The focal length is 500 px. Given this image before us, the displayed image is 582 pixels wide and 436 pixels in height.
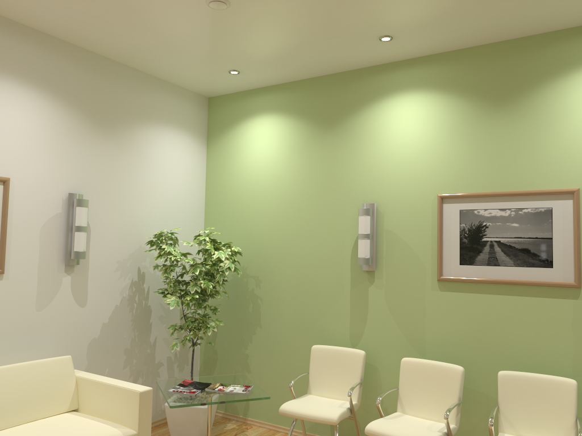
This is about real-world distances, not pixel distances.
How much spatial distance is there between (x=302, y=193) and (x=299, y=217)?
0.23 meters

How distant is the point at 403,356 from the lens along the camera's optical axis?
414 cm

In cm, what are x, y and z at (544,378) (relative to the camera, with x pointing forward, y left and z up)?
(345, -173, -110)

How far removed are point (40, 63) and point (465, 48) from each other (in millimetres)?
3347

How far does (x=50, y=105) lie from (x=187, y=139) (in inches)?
59.7

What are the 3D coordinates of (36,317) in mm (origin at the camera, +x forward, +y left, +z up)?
(3836, 1936, -759)

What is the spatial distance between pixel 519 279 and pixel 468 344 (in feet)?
2.08

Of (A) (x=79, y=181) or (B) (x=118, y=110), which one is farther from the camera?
(B) (x=118, y=110)

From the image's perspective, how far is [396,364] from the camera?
4.17 meters

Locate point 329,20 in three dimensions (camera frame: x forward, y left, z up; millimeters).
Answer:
(3610, -279, 1419)

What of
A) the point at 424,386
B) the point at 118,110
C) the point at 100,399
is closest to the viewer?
the point at 100,399

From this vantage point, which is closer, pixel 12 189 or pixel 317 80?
pixel 12 189

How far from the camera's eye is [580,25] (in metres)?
3.60

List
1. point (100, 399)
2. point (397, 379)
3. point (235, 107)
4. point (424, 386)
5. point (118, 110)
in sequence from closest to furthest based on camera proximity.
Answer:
1. point (100, 399)
2. point (424, 386)
3. point (397, 379)
4. point (118, 110)
5. point (235, 107)

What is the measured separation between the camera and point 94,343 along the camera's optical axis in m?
4.26

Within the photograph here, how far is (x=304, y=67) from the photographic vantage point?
4.54 m

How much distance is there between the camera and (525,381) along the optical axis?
3489 mm

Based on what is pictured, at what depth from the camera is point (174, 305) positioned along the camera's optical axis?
441 centimetres

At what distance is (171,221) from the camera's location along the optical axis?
503 cm

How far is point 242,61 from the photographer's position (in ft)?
14.6

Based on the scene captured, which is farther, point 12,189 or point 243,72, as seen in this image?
point 243,72

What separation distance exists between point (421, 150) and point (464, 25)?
101 centimetres

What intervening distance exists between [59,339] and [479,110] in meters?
3.77
